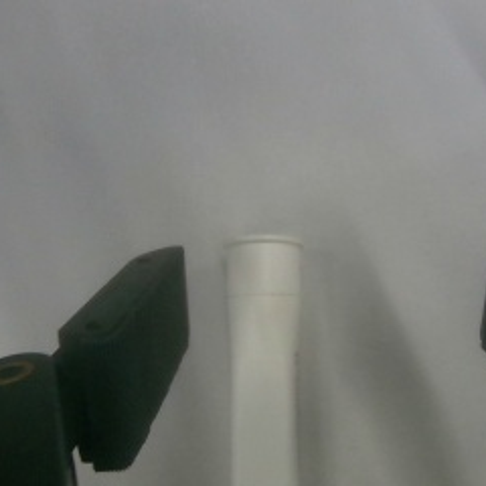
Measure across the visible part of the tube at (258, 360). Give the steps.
True size ≈ 1.9 cm
Edge pixels: (231, 360), (294, 360)
Apparent size = 294 − 231 = 63 px
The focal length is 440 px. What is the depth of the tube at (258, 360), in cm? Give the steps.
Distance from the camera = focal length × true size ÷ apparent size = 440 × 1.9 ÷ 63 = 13.3 cm
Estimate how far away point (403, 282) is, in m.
0.16
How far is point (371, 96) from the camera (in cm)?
17.4
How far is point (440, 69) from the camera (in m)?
0.17
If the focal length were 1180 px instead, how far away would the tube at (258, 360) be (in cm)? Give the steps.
Distance from the camera = focal length × true size ÷ apparent size = 1180 × 1.9 ÷ 63 = 35.6 cm
